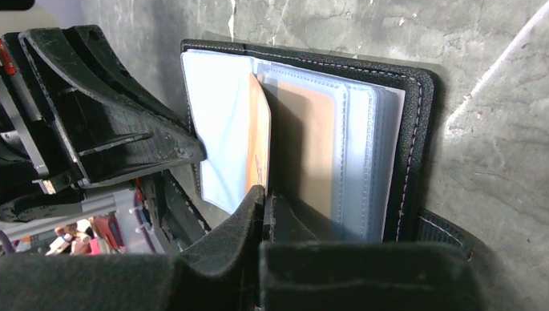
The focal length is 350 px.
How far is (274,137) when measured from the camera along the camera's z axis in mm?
152

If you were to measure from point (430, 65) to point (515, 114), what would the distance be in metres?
0.025

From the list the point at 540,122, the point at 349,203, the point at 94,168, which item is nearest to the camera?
the point at 540,122

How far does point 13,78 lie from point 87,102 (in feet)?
0.135

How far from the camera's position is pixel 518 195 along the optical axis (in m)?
0.081

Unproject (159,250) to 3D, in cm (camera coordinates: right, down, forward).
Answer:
(-15.0, 12.3, 45.4)

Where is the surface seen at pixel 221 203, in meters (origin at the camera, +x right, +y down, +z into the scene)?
(-0.032, 0.030, 0.214)

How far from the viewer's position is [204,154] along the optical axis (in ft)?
0.712

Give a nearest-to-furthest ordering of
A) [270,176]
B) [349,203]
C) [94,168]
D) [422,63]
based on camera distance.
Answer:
[422,63] → [349,203] → [270,176] → [94,168]

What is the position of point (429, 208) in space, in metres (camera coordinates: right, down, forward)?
(0.047, 0.016, 0.103)

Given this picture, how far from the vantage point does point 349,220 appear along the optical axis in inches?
4.64

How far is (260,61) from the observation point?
0.497 ft

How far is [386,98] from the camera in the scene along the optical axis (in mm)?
98

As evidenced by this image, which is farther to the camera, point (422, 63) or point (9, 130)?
point (9, 130)

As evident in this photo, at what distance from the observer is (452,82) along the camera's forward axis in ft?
0.290

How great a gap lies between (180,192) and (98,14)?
29.2cm

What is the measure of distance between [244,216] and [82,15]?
1.971 ft

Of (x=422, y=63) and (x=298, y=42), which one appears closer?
(x=422, y=63)

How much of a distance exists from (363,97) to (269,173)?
0.221 feet

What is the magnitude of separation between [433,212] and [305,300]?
0.084 m

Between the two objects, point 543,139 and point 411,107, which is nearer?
point 543,139

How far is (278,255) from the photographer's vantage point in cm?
3.4

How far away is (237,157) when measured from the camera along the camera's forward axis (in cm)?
18.7
